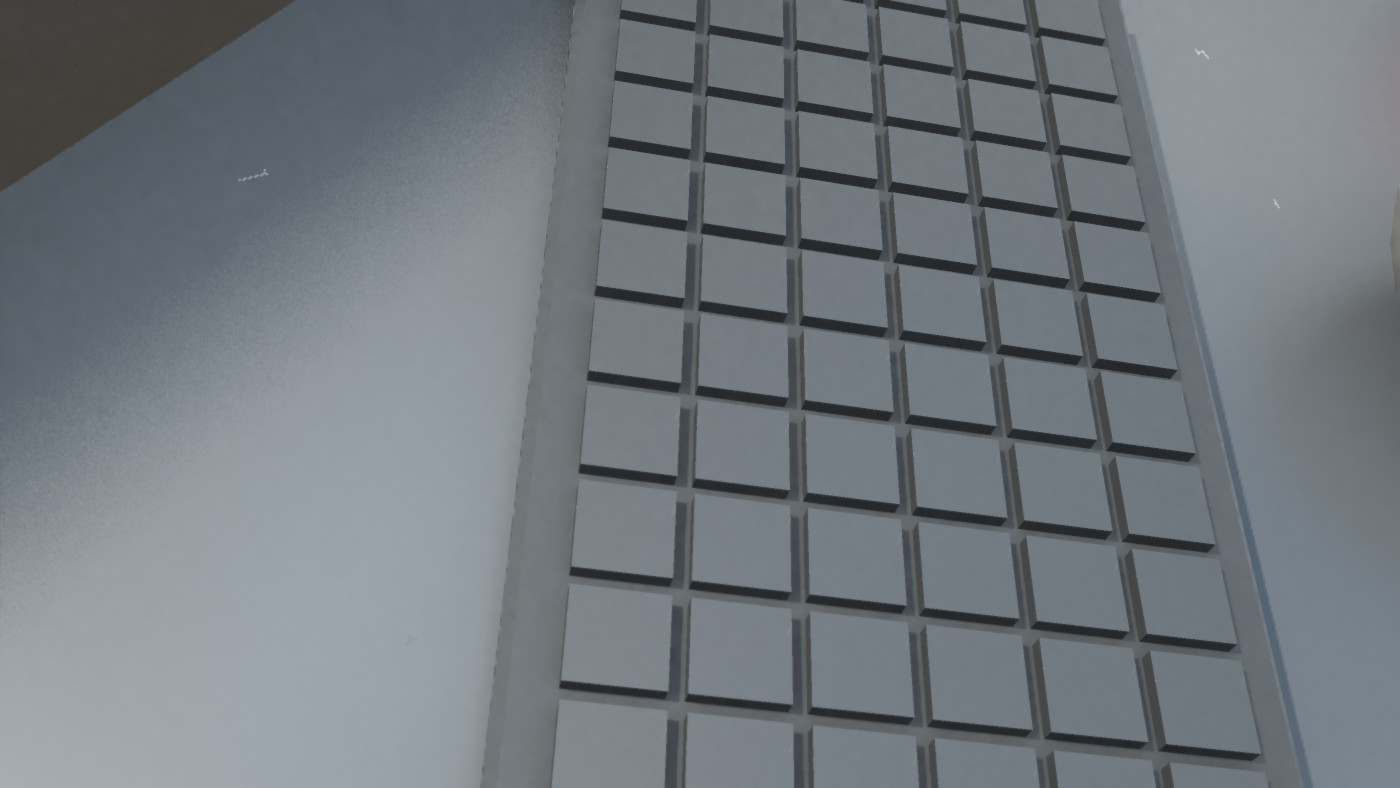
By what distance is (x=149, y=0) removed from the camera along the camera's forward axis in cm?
61.9

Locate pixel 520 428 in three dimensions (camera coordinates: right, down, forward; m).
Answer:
(-0.032, 0.006, 0.253)

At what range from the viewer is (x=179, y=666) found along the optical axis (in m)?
0.216

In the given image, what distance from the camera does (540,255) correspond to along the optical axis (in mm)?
277

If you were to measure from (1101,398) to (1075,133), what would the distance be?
2.75 inches

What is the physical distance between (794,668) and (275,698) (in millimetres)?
79

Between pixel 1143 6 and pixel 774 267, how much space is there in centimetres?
16.1

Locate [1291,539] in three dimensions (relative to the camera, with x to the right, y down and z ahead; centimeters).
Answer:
(11.3, 2.8, 27.2)

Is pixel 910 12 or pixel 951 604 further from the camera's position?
pixel 910 12

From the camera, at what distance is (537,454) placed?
23.4cm

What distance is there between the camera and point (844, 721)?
216mm

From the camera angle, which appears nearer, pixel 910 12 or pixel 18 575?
pixel 18 575

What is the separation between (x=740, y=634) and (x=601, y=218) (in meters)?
0.089

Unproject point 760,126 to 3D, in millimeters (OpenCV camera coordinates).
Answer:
(12, -54, 285)

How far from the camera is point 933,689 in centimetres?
21.9

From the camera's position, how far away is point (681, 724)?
0.692ft

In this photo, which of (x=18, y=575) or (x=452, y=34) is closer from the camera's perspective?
(x=18, y=575)

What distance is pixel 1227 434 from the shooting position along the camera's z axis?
284mm

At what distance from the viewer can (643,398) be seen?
241mm

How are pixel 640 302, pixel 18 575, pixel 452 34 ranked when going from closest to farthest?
pixel 18 575 < pixel 640 302 < pixel 452 34

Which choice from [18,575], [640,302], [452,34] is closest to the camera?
[18,575]

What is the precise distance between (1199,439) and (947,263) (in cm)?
5.7

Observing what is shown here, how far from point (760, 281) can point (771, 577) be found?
6.1 cm
